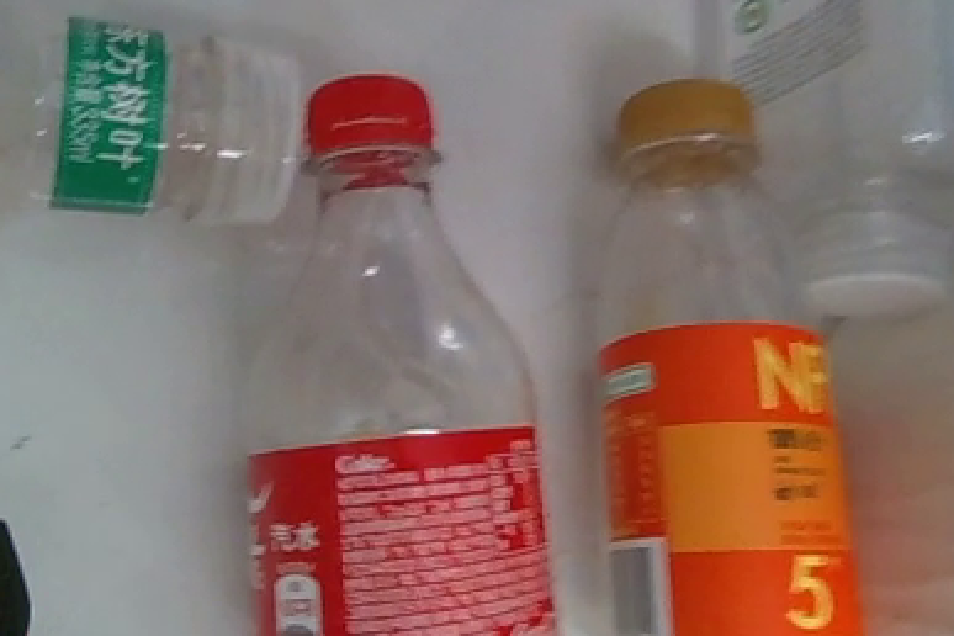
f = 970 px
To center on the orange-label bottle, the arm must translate right.
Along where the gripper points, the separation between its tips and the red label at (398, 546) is 2.4 in.
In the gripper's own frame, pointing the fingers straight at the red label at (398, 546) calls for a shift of 0.7 in to the left and 2.3 in down.
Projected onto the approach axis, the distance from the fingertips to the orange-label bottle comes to 3.5 in.
